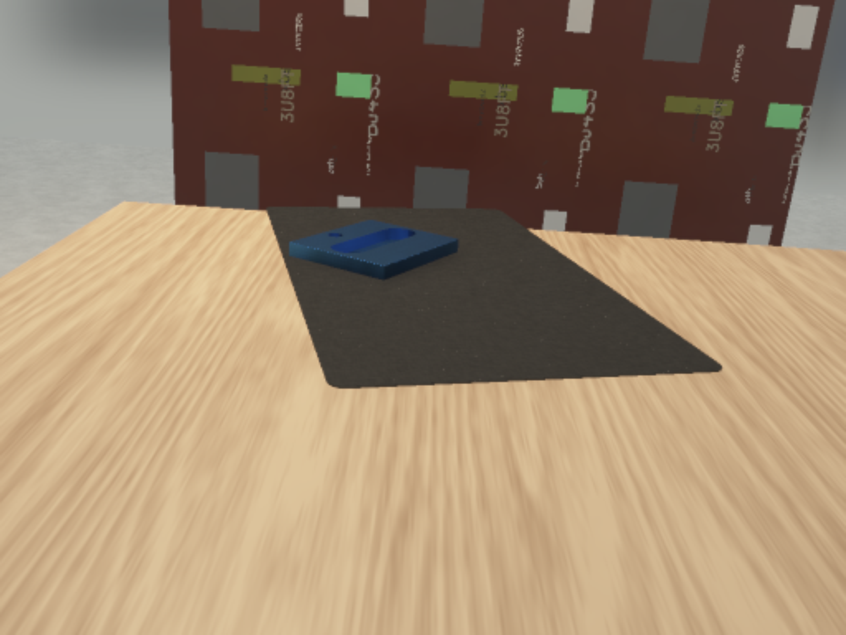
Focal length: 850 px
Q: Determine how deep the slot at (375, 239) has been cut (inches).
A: 0.7 in
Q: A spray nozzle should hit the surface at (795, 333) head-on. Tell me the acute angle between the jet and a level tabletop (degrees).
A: 90 deg
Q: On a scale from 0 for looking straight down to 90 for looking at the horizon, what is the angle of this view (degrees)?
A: 70 deg
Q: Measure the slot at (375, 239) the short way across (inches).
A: 1.8 in
